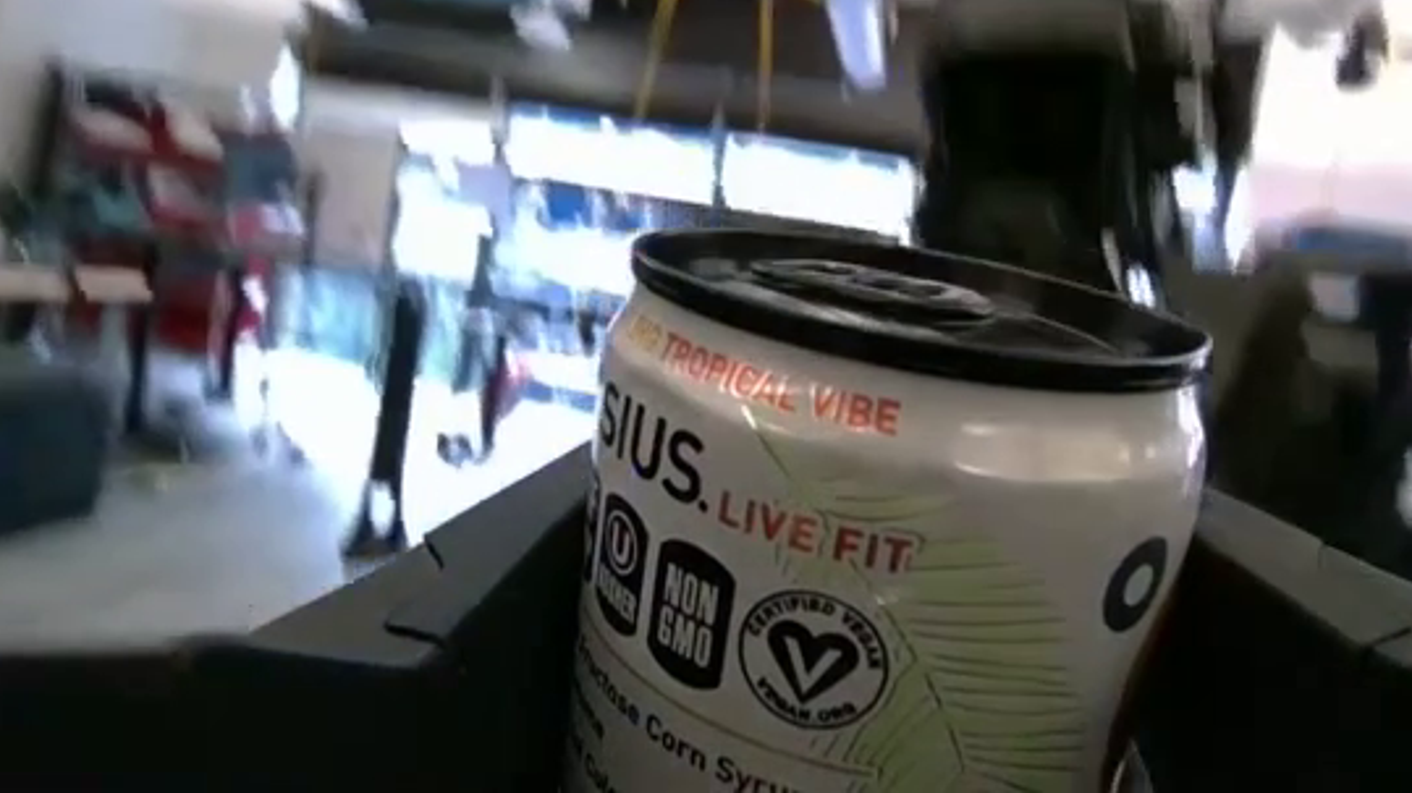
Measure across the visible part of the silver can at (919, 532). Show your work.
True size ≈ 4.9 cm
Endpoints: (594, 505), (1181, 555)
Size in the image = √((1181 - 594)² + (555 - 505)²) = 589 px
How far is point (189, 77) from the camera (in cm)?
408.1
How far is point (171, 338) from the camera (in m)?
3.841
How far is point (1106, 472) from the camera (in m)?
0.064
